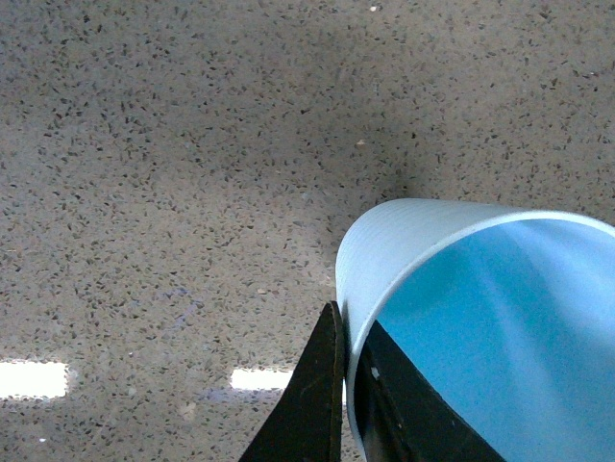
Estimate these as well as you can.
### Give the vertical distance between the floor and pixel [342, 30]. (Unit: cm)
0.0 centimeters

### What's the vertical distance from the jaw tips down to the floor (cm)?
8.4 centimeters

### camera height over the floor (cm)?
18.0 centimeters

